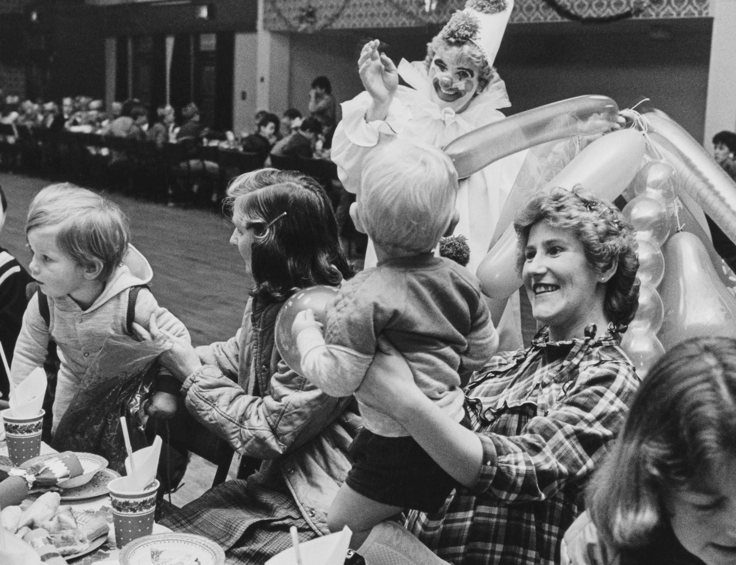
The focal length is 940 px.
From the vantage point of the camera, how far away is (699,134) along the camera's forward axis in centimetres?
755

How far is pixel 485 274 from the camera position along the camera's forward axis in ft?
7.59

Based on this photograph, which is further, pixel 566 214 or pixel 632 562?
pixel 566 214

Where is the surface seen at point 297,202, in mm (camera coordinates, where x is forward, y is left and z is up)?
(2023, 152, 173)

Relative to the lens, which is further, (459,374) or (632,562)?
(459,374)

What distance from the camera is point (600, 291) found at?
5.46ft

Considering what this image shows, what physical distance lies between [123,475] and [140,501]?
1.99ft

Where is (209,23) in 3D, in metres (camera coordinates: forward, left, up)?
(6.91, 1.17, 1.91)

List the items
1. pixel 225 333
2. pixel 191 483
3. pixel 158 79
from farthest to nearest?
pixel 158 79, pixel 225 333, pixel 191 483

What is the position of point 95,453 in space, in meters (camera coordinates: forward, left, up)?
(2.13, 0.63, -0.39)

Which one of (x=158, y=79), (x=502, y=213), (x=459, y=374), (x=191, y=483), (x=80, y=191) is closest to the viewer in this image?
(x=459, y=374)

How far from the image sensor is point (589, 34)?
8578mm

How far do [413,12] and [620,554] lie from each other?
681cm

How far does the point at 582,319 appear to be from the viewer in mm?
1645

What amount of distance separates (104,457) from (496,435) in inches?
41.0

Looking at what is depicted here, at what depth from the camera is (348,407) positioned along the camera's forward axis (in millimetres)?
2026

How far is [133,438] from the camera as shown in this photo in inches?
84.3

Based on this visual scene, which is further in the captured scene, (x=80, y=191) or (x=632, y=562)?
(x=80, y=191)

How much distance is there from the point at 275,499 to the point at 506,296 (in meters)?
0.82

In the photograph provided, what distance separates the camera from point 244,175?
7.13 feet

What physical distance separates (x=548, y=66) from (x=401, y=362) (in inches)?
275

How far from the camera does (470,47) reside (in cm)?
289

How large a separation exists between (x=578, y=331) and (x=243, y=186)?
0.86 metres
